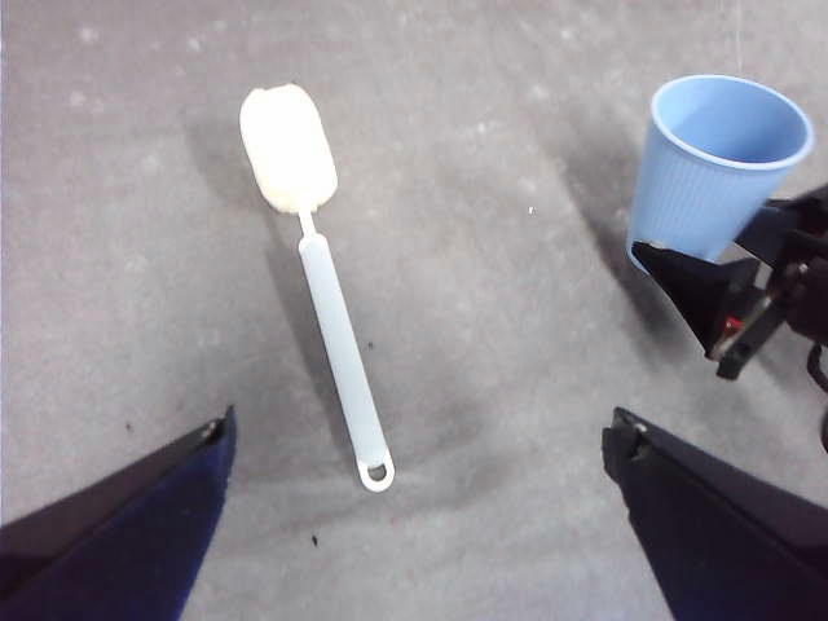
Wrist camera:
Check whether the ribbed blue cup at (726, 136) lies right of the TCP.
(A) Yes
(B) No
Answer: (A)
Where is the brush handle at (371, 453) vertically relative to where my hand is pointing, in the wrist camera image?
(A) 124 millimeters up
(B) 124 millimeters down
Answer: (B)
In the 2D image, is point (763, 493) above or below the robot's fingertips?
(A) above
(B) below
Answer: (B)
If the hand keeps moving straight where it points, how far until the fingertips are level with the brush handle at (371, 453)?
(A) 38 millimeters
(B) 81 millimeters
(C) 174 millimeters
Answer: (C)
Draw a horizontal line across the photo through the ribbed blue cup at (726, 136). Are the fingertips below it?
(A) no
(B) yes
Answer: (B)
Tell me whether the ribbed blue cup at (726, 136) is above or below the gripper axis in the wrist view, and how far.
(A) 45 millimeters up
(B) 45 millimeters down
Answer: (A)
